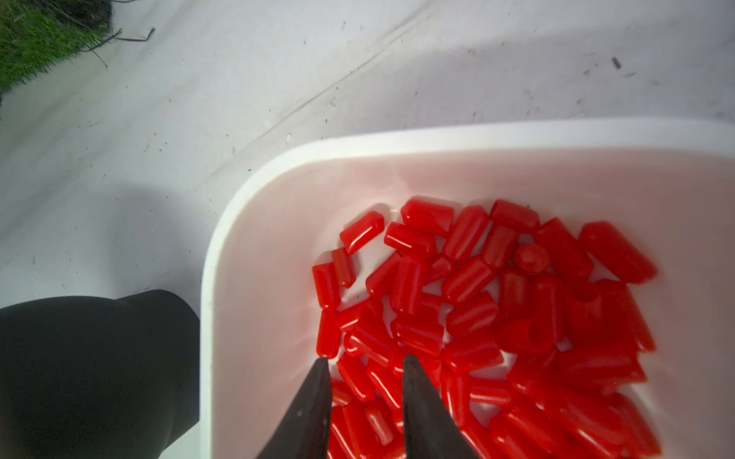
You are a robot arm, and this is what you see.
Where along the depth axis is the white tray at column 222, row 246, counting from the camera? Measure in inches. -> roughly 3 inches
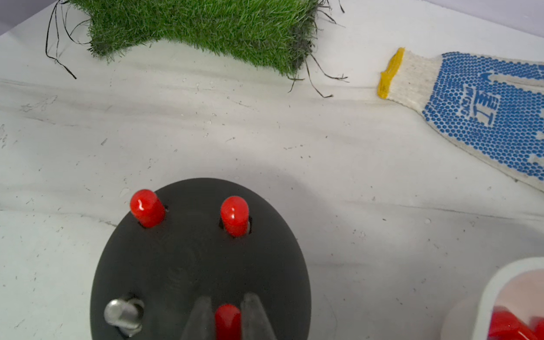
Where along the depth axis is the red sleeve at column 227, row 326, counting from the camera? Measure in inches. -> roughly 4 inches
